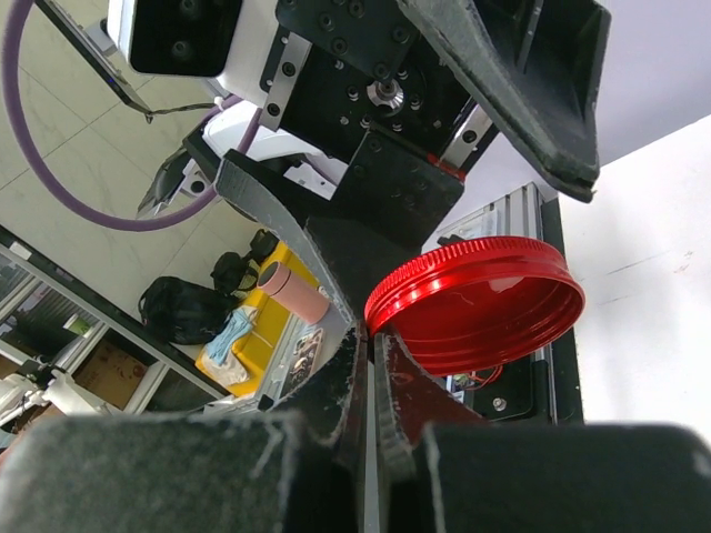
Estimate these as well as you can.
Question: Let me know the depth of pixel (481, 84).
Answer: 122 millimeters

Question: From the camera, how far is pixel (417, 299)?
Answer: 122 millimeters

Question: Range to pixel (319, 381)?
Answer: 94 millimeters

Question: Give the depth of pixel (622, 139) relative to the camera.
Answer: 668 millimeters

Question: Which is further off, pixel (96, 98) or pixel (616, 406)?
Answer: Pixel (96, 98)

